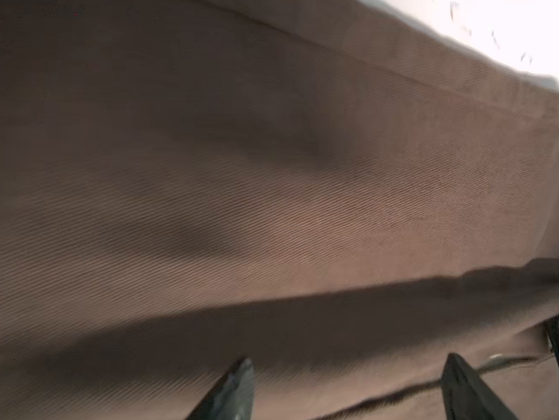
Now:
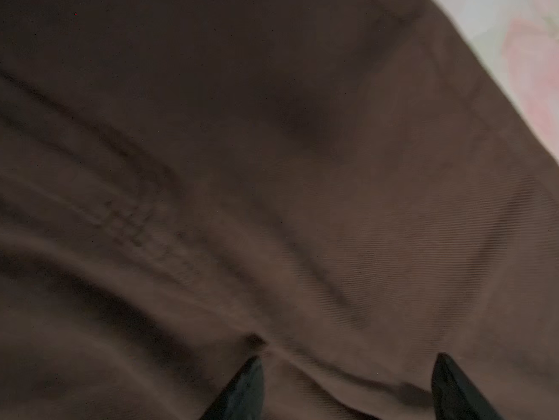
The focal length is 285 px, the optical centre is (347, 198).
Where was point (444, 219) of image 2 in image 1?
out of view
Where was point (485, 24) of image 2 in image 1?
out of view
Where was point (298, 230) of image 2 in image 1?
out of view
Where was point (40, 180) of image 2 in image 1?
out of view
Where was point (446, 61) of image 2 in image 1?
out of view
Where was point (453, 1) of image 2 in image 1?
out of view
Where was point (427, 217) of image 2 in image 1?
out of view
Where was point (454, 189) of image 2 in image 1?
out of view
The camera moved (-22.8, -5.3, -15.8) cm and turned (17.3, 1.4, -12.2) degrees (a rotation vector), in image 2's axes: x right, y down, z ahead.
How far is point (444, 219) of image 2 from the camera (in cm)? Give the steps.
Same point in image 1: out of view, so can't triangulate
Depth: about 21.5 cm
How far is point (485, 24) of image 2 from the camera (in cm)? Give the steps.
Same point in image 1: out of view, so can't triangulate
Depth: about 21.5 cm
